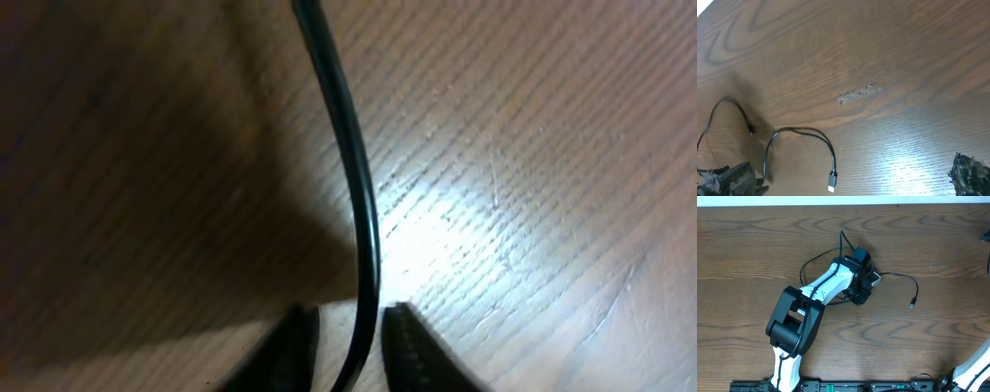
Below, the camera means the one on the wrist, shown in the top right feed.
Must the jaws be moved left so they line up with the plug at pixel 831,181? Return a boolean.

True

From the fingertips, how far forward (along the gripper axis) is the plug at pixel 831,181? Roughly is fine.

That'd be 22 centimeters.

